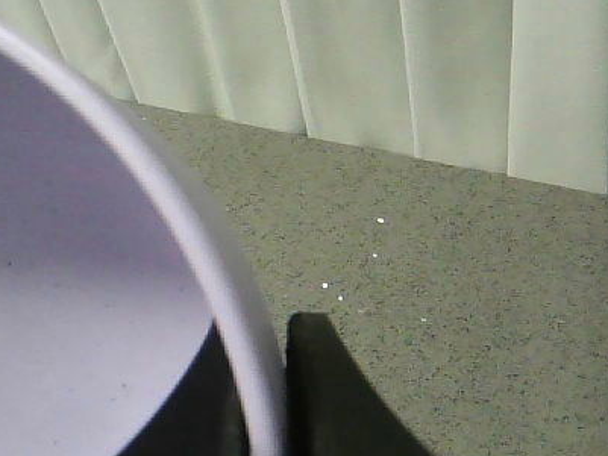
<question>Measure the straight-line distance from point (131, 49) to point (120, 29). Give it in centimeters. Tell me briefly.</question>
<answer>I'd say 2.7cm.</answer>
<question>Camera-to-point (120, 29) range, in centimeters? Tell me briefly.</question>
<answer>It's 89.8cm away.</answer>
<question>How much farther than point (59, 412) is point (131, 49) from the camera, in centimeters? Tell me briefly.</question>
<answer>75.0cm behind.</answer>
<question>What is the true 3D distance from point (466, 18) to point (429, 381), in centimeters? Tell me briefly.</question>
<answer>31.0cm</answer>
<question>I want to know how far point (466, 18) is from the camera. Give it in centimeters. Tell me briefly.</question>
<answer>I'd estimate 64.6cm.</answer>
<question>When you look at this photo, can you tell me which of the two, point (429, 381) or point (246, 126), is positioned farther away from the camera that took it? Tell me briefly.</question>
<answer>Point (246, 126) sits farther back.</answer>
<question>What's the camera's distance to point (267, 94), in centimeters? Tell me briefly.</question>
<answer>I'd say 83.3cm.</answer>
